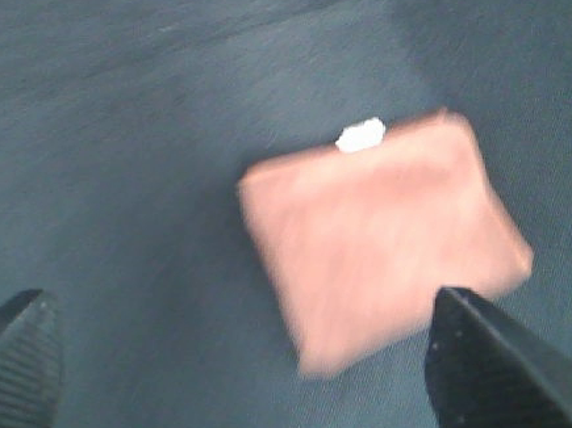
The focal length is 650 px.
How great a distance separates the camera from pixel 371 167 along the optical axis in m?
0.472

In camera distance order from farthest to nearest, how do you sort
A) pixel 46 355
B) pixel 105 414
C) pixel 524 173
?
pixel 524 173
pixel 105 414
pixel 46 355

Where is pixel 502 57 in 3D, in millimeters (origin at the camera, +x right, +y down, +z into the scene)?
(167, -122, 507)

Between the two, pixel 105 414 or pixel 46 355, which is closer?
pixel 46 355

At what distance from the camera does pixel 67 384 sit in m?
0.411

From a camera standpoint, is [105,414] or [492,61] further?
[492,61]

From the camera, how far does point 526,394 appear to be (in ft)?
0.296

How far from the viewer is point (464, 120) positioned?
1.613 feet

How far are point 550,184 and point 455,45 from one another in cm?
12.5

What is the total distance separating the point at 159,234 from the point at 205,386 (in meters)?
0.103

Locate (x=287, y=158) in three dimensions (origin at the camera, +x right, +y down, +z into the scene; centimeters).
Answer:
(0.1, -4.0, 46.3)

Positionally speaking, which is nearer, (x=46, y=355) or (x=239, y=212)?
(x=46, y=355)

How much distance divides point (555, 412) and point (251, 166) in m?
0.382

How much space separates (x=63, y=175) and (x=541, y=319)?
0.344 meters

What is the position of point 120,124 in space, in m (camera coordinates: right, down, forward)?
(-0.116, -0.063, 0.445)

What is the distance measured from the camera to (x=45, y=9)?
448 millimetres

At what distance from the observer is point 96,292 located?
0.424 meters

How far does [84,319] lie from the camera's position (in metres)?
0.420

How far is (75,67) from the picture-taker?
1.462 feet

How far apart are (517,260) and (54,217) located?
1.061 feet

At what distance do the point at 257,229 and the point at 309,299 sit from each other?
0.195ft

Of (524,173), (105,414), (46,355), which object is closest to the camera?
(46,355)

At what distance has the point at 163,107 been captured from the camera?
1.484 feet
